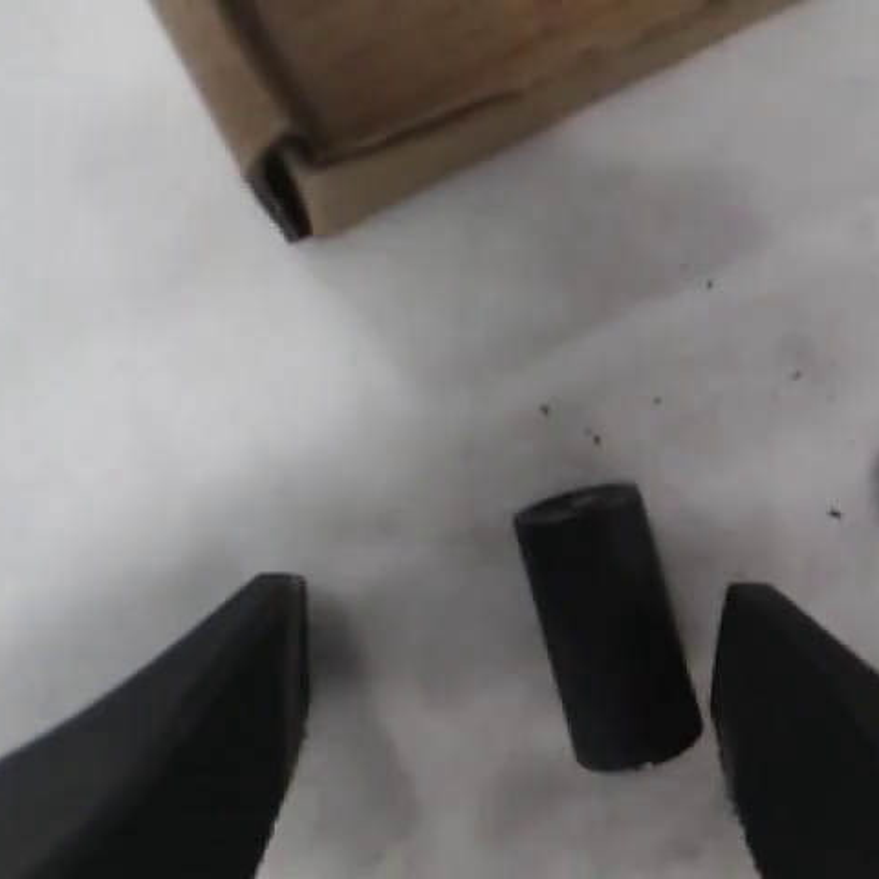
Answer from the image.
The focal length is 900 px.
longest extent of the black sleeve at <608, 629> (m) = 0.038
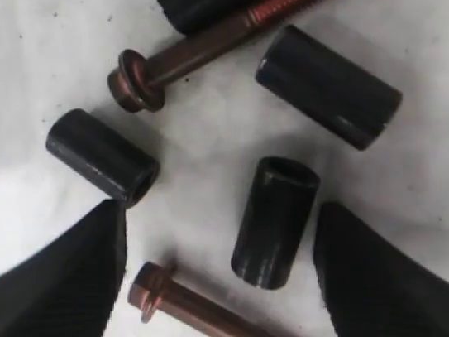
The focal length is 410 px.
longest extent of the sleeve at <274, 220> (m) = 0.038
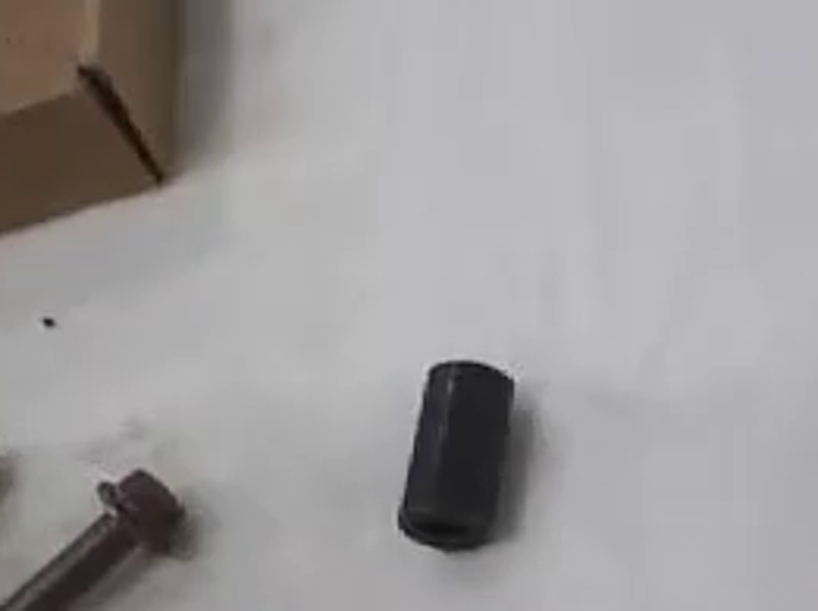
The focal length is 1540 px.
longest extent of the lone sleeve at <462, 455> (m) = 0.036
